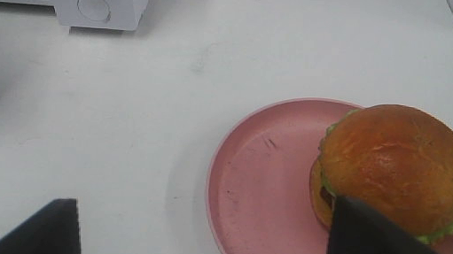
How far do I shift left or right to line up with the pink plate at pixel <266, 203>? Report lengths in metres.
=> 0.060 m to the right
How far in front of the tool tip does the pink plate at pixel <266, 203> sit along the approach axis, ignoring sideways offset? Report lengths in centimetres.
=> about 23.5 cm
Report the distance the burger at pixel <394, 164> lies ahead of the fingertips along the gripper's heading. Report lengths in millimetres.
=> about 138 mm
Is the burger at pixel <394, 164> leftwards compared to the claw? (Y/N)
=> N
